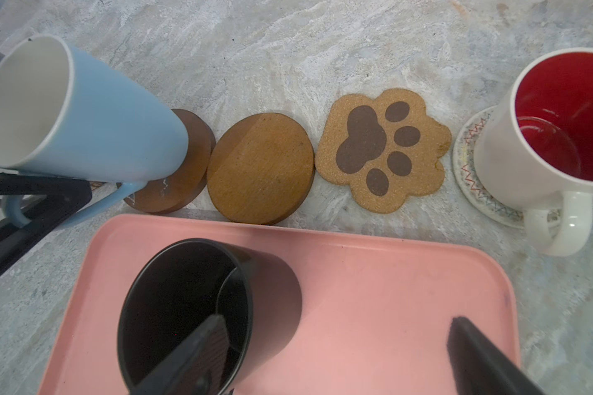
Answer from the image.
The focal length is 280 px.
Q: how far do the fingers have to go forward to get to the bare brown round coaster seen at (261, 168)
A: 18.3 cm
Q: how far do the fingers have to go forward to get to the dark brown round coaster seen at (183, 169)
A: 19.6 cm
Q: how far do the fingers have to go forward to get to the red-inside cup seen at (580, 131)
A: 14.2 cm
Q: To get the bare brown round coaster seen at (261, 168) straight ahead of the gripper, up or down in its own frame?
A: down
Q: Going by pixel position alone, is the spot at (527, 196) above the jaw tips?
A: yes
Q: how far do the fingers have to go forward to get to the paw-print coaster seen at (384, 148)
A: 18.1 cm
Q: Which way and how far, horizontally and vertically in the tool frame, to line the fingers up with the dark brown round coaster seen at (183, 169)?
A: left by 15.1 cm, down by 3.8 cm
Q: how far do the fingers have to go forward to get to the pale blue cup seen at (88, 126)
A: 11.1 cm
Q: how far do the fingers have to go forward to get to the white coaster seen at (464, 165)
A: 15.8 cm
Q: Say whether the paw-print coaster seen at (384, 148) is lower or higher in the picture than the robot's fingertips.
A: higher
